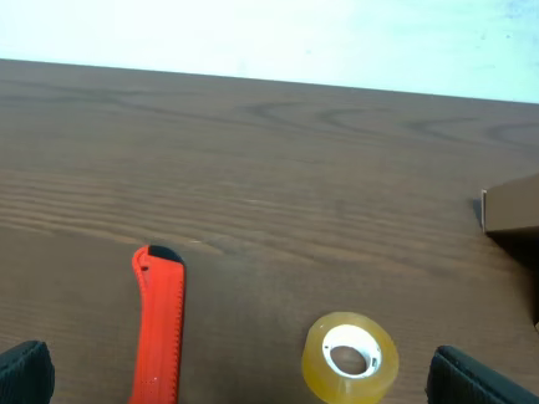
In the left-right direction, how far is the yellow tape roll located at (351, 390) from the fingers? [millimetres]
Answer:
To line the gripper up with the yellow tape roll located at (351, 390), it needs to move 64 millimetres right.
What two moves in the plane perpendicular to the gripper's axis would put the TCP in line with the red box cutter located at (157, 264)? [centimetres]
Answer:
The sideways and vertical offset from the gripper's axis to the red box cutter located at (157, 264) is 5.5 centimetres left and 7.9 centimetres down.
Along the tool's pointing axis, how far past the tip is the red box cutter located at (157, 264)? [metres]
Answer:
The approach-axis offset between the TCP and the red box cutter located at (157, 264) is 0.171 metres.
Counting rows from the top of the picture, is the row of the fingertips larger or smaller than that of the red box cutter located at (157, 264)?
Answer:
The row number is larger for the fingertips.
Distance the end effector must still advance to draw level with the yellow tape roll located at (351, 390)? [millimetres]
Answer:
The gripper's remaining advance to be level with the yellow tape roll located at (351, 390) is 89 millimetres.
